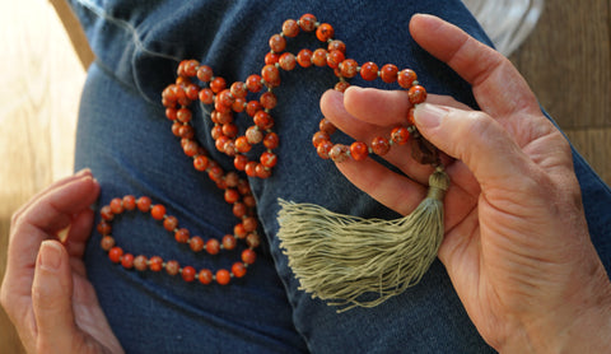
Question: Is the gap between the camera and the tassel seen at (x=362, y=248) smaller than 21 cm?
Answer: No

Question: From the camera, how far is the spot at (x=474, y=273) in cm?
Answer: 32.9

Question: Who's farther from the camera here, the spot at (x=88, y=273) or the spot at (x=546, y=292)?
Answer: spot at (x=88, y=273)

